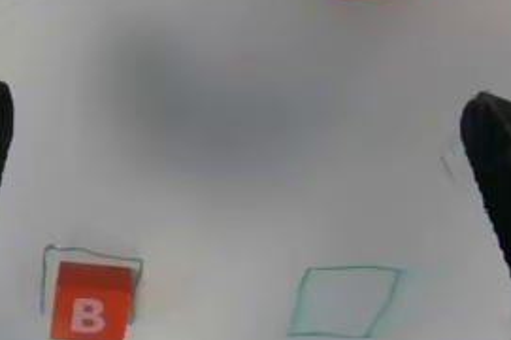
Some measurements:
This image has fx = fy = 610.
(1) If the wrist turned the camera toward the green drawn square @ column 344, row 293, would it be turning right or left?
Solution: right
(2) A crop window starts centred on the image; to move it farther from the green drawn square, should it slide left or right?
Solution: left
